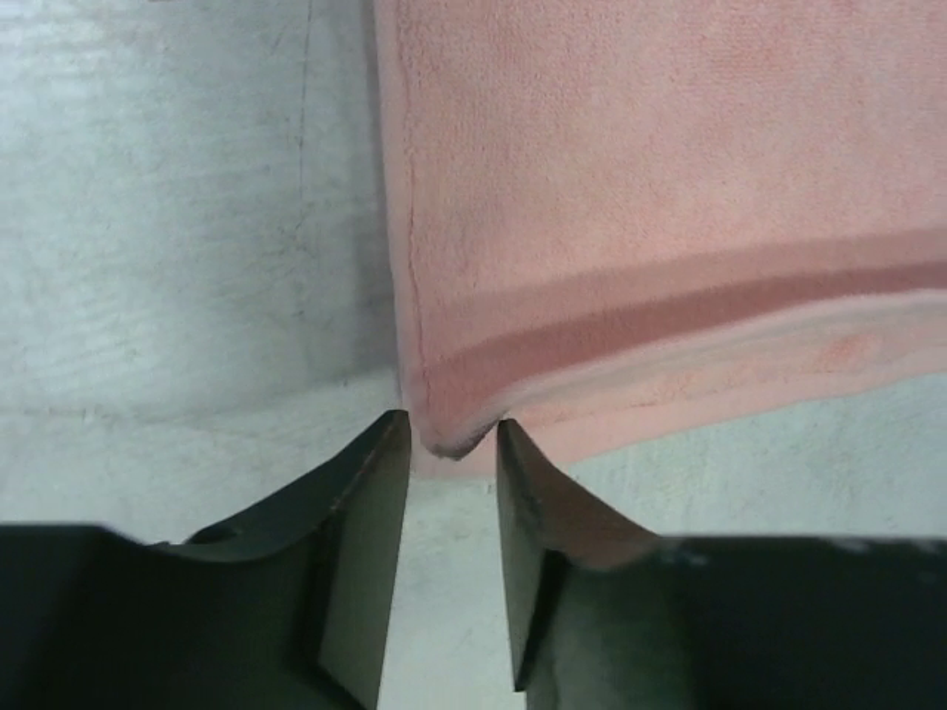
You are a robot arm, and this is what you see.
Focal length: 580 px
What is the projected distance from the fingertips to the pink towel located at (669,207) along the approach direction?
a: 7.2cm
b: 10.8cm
a
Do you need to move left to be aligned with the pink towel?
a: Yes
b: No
b
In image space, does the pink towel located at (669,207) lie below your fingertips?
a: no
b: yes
a
